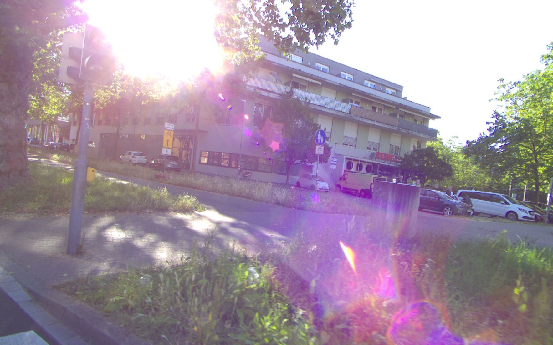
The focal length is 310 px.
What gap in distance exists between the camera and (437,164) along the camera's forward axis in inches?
1376

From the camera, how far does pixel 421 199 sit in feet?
20.7

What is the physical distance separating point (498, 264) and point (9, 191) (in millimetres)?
10251

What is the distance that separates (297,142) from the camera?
27.2 meters

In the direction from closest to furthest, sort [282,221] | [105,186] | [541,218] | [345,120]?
[282,221] < [105,186] < [541,218] < [345,120]

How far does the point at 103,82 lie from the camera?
4.27 meters

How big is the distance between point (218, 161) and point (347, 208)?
21.7 metres

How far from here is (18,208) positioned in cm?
662

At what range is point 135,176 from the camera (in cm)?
1711

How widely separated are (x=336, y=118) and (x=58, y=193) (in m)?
30.3

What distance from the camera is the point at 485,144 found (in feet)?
100.0

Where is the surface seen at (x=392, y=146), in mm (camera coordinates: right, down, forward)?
(15018, -3240, 39772)

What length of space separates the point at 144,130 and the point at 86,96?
42840 millimetres

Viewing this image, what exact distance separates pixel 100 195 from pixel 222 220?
3.67 metres

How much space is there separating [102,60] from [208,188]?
10.1 metres

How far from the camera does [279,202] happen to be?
12091 mm

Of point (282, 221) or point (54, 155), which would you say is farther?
point (54, 155)

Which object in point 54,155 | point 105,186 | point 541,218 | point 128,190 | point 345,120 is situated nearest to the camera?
point 128,190

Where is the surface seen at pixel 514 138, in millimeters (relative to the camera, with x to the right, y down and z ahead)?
(19685, -2705, 25292)

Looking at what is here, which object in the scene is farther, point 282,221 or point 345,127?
point 345,127

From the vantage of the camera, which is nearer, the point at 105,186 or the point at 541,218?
the point at 105,186

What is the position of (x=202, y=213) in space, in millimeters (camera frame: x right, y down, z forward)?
(-2048, 1098, 8518)

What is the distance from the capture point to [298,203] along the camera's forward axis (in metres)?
12.1
